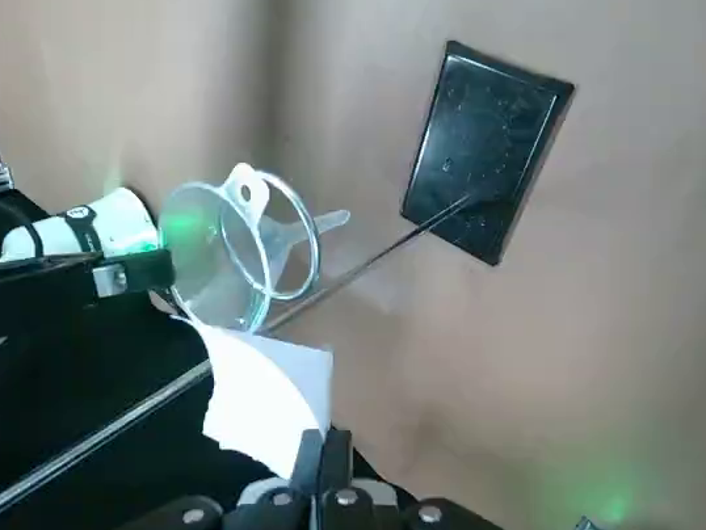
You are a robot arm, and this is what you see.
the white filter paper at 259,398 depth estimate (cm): 17.7
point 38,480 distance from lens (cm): 25.8
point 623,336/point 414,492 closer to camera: point 623,336
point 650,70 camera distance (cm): 42.4
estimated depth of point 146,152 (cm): 92.8
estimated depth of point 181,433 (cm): 92.0
